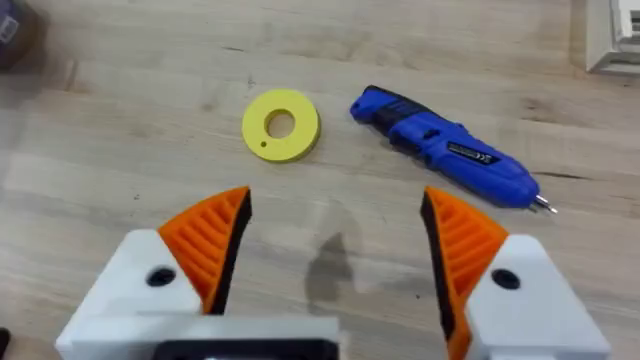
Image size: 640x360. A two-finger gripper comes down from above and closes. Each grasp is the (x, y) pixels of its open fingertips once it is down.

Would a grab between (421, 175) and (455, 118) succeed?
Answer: Yes

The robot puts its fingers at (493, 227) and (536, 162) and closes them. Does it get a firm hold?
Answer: No

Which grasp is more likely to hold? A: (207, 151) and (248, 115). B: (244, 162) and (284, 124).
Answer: B

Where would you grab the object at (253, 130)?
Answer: [[242, 146], [280, 126]]

